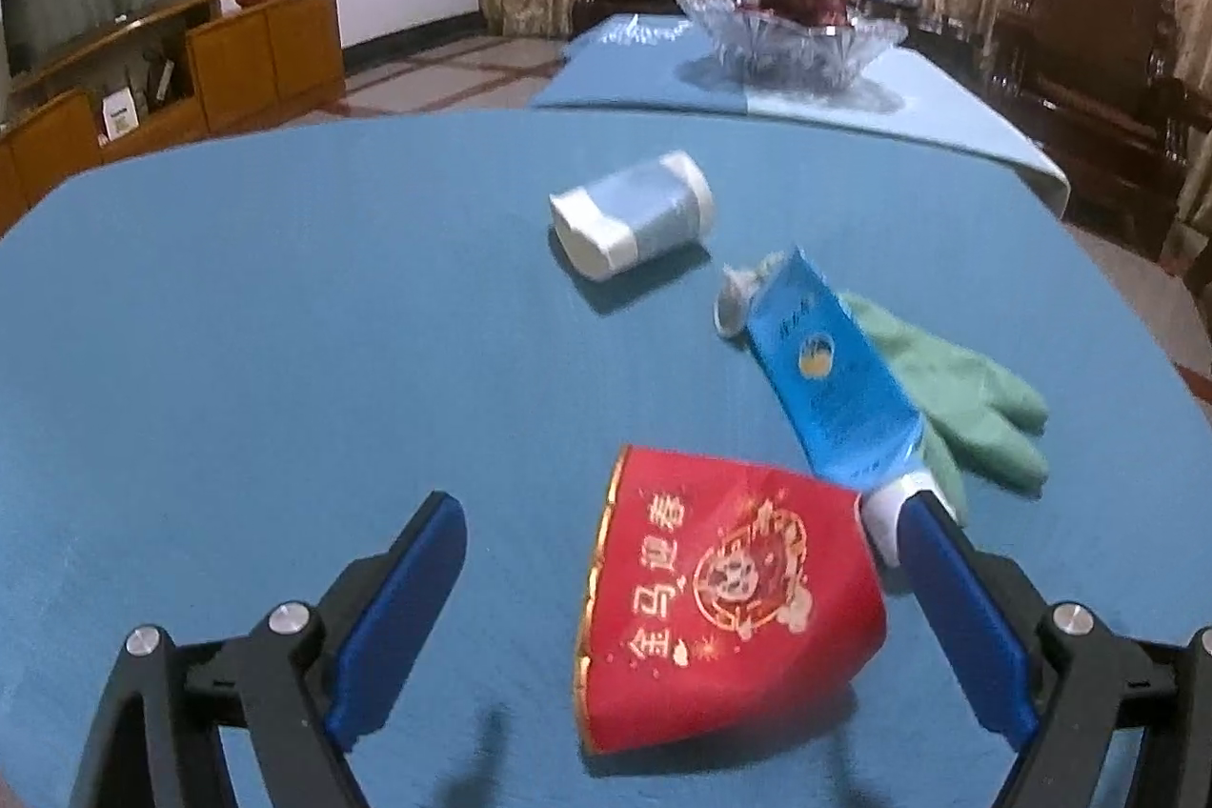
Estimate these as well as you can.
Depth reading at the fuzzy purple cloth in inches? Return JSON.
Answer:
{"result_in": null}
Point to a tipped pale paper cup. Return JSON.
Answer:
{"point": [632, 212]}
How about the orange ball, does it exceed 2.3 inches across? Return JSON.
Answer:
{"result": null}
Locate a green glove with one point. Return JSON.
Answer:
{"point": [956, 389]}
Give a pixel on a blue tube, and its distance along the optical axis in inches. Return JSON.
Answer:
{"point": [832, 379], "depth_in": 8.7}
